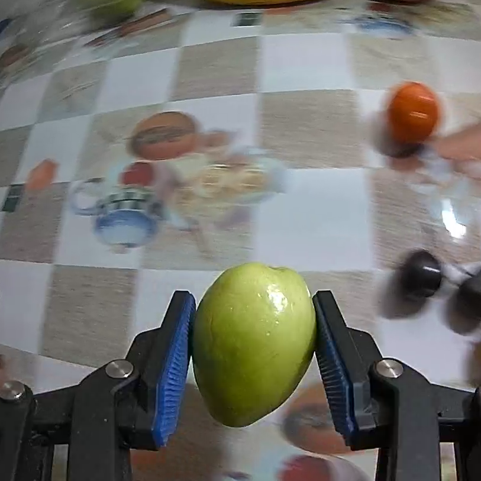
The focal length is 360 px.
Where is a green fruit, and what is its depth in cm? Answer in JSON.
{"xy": [255, 320], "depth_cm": 9.5}
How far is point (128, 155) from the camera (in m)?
0.241
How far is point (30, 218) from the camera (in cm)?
23.5
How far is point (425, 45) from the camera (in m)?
0.241
